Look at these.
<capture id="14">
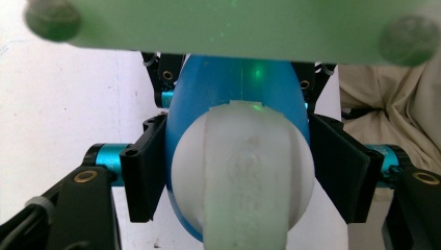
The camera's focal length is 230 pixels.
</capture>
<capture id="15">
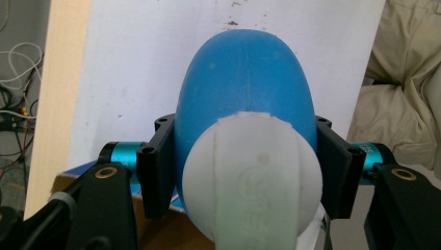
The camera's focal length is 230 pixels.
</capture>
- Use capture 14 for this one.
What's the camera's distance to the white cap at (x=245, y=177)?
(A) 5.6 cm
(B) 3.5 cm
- (A)
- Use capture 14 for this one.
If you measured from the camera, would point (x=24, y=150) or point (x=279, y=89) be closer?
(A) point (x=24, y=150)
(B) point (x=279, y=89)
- (B)
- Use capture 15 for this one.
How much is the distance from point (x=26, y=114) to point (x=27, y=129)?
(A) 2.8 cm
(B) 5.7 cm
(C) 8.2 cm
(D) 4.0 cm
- (C)
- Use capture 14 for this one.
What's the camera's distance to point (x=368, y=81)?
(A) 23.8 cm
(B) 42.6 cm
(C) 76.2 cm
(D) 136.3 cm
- (B)
